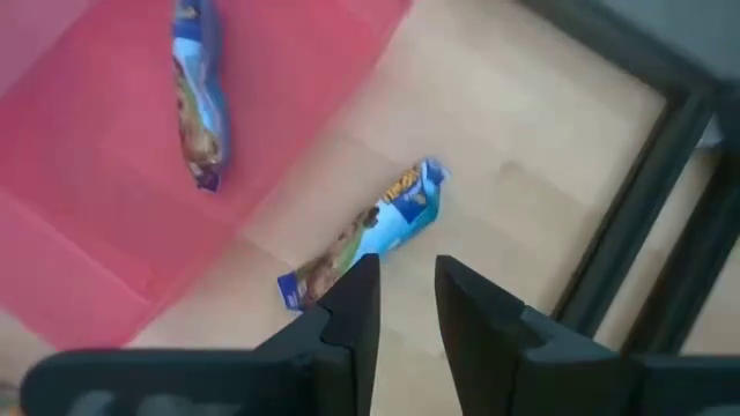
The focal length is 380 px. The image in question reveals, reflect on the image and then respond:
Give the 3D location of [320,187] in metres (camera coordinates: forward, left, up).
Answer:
(0.246, 0.031, 0.012)

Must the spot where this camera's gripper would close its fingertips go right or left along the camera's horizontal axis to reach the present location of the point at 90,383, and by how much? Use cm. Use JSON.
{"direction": "left", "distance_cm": 3.7}

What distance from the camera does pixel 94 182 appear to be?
0.766 feet

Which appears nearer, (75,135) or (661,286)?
(75,135)

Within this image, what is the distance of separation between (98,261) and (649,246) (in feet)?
1.21

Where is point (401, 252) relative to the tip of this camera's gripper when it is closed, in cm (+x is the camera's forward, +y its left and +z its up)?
(14.0, -1.1, -1.2)

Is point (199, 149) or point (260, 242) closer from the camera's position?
point (199, 149)

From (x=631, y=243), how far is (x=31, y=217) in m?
0.39

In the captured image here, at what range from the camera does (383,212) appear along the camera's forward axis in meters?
0.22

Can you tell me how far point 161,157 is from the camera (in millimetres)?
237

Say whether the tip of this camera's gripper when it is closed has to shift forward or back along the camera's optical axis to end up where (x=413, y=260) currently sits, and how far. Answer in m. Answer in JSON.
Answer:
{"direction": "forward", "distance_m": 0.141}

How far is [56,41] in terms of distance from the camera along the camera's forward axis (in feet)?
0.77

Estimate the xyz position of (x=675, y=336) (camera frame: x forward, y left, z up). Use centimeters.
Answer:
(25.8, -21.3, -9.0)

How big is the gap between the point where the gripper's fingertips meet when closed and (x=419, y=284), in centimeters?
14.6

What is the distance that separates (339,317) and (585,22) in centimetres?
28.9

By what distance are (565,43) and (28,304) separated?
0.40 metres

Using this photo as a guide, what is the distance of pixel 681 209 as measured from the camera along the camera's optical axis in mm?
267

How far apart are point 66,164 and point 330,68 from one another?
177mm

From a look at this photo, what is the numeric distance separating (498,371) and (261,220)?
20.0 centimetres

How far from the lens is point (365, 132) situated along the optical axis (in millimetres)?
251

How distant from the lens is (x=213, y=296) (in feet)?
0.78

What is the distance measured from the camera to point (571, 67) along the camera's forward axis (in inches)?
10.52

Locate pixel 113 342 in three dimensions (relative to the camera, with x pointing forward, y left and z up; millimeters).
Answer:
(230, 158, -84)

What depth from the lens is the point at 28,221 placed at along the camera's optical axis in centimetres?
23.0

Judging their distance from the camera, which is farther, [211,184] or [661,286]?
[661,286]
